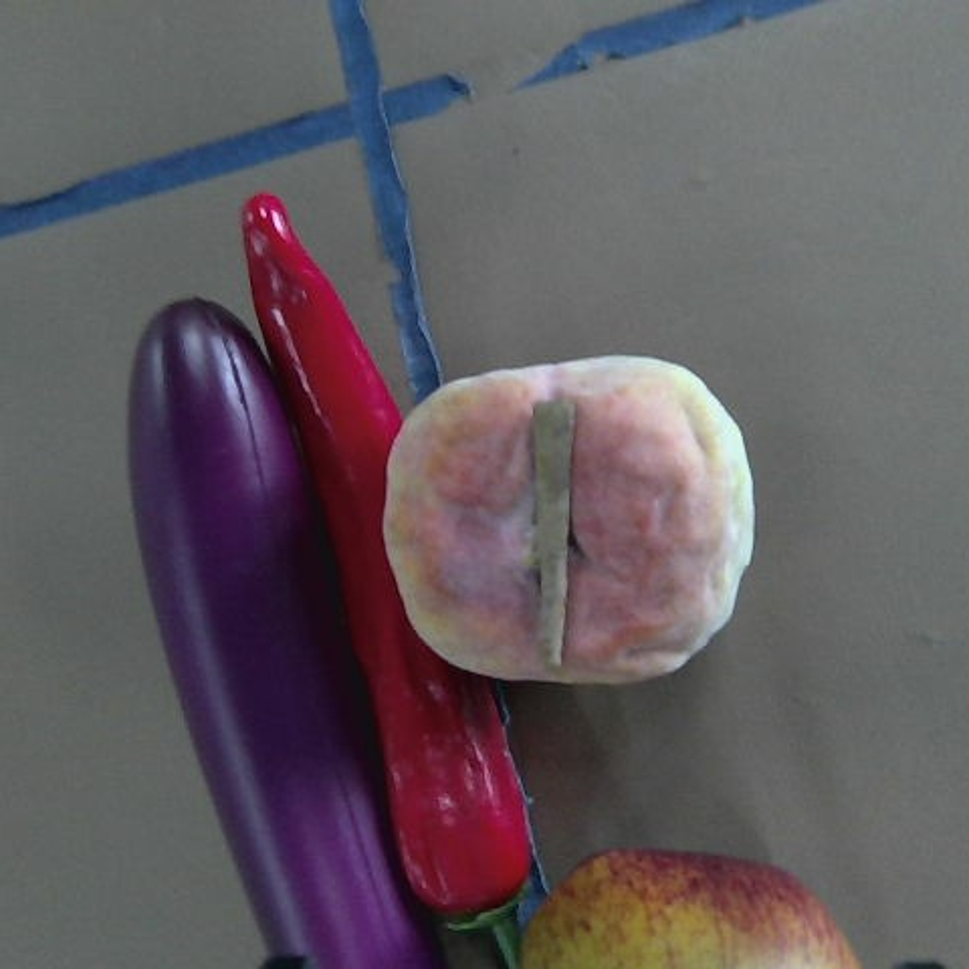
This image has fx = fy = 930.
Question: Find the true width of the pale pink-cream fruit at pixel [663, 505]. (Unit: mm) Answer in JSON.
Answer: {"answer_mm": 74}

